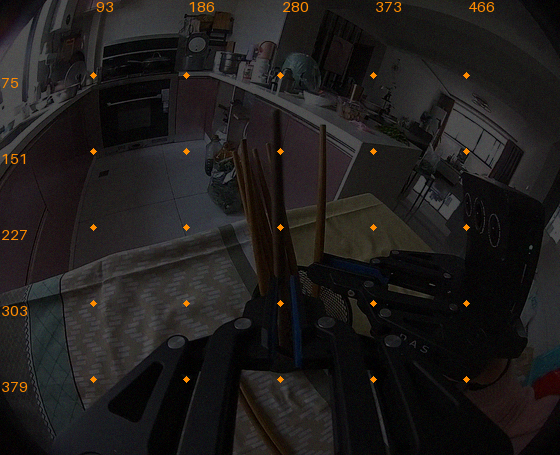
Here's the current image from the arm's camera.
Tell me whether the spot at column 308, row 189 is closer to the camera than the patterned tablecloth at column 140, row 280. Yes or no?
No
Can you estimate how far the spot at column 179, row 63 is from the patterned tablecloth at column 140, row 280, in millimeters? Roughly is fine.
Roughly 2486 mm
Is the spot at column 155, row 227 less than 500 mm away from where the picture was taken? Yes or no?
No
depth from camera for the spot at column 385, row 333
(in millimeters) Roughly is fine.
Roughly 101 mm
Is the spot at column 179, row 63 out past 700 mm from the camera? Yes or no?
Yes
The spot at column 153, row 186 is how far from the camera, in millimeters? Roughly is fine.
Roughly 1466 mm
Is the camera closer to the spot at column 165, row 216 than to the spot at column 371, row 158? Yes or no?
No
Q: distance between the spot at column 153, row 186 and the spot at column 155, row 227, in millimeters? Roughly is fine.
Roughly 467 mm
